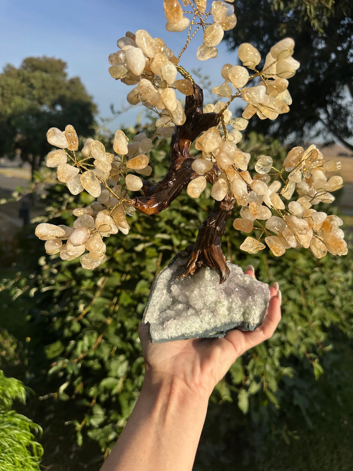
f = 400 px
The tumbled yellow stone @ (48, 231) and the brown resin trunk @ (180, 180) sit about 4.5 inches from each other.
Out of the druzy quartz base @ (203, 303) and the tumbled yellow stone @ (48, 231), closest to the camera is the tumbled yellow stone.
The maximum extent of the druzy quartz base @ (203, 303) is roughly 4.9 inches.
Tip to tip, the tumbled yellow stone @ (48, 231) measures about 0.9 inches.
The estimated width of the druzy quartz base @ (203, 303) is 3.5 inches.
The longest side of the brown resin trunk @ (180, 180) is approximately 6.7 inches.
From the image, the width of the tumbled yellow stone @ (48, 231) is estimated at 0.5 inches.
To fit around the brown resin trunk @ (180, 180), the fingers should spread 3.4 inches.
